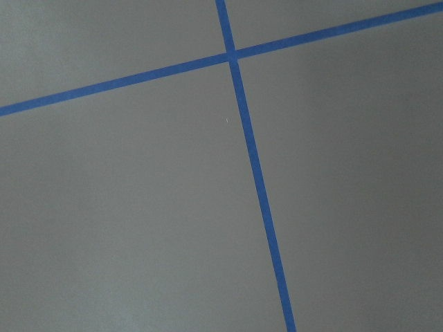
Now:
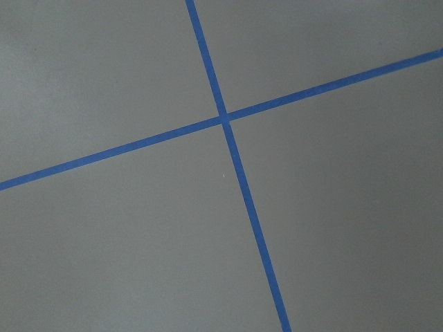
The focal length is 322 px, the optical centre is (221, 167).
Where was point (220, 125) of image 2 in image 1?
[227, 63]
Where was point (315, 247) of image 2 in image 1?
[321, 203]
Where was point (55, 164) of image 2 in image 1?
[39, 95]
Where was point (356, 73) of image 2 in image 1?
[383, 14]
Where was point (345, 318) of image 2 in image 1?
[345, 278]
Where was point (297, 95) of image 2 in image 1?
[315, 35]
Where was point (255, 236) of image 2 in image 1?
[257, 188]
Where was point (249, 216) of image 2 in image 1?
[252, 166]
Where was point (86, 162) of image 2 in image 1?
[74, 95]
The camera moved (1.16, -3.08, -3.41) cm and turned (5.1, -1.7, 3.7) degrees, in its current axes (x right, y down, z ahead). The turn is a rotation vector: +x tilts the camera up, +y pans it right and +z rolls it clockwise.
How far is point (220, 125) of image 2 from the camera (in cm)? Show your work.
Match in image 1: (227, 63)
Lens distortion: small
Corrected for the turn = (227, 63) rotated by (-5.1, 1.7, -3.7) degrees = (231, 93)
Parallax in y = 93 - 125 = -32 px
Pixels from centre = 93 - 167 = -74 px
Depth = (focal length * move down - pixels from centre * move ahead) / parallax = (322 * (-3.08) - (-74) * (-3.41)) / (-32) = (-991.76 - 252.34) / (-32) = -1244.1 / (-32) = 38.9 cm
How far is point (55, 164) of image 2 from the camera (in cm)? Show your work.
Match in image 1: (39, 95)
Lens distortion: small
Corrected for the turn = (39, 95) rotated by (-5.1, 1.7, -3.7) degrees = (51, 137)
Parallax in y = 137 - 164 = -27 px
Pixels from centre = 137 - 167 = -30 px
Depth = (focal length * move down - pixels from centre * move ahead) / parallax = (322 * (-3.08) - (-30) * (-3.41)) / (-27) = (-991.76 - 102.3) / (-27) = -1094.06 / (-27) = 40.5 cm
